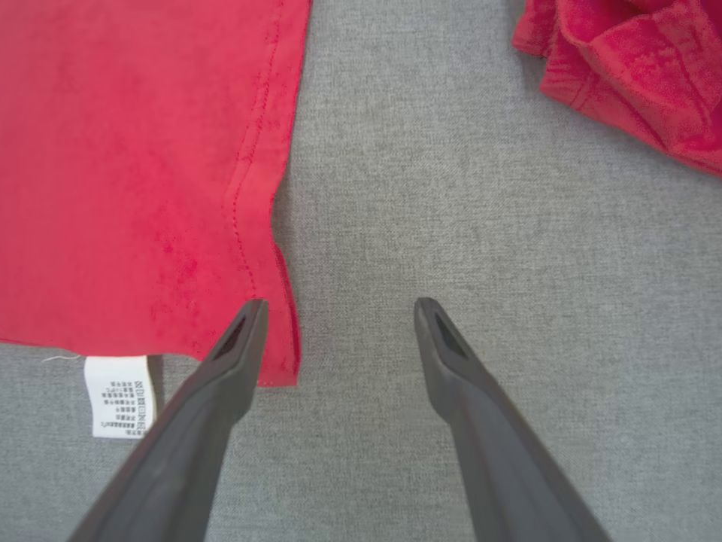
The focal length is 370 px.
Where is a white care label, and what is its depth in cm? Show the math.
Position in the image: (119, 395)
Edges: (122, 357), (122, 439)
Apparent size = 439 - 357 = 82 px
Physical size: about 3.1 cm
Distance = focal length * physical size / apparent size = 370 * 3.1 / 82 = 14.0 cm
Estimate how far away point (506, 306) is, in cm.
13.4
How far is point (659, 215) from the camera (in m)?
0.135
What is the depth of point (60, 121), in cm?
15.6
